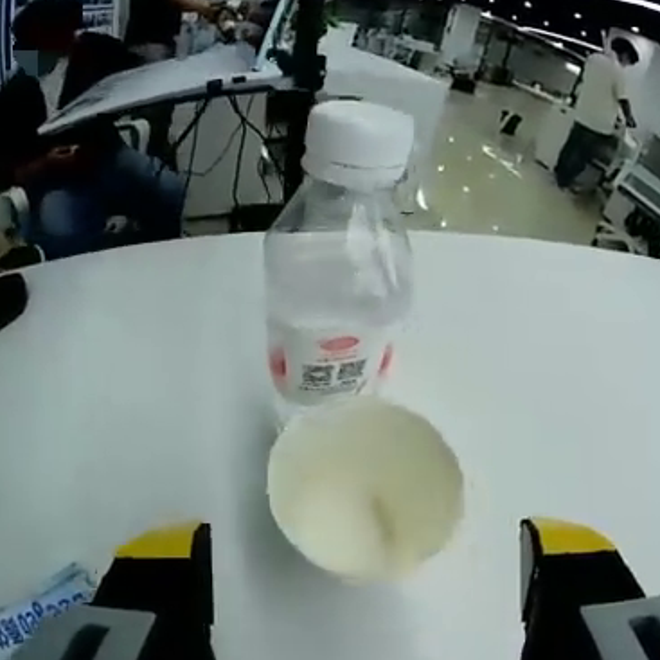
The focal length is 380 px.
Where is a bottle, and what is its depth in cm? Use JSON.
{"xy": [338, 254], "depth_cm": 11.6}
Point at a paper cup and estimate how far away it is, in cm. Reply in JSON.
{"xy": [365, 481], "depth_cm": 12.9}
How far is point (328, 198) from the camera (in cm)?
10.6
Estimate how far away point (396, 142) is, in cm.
9.2
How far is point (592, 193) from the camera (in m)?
2.958
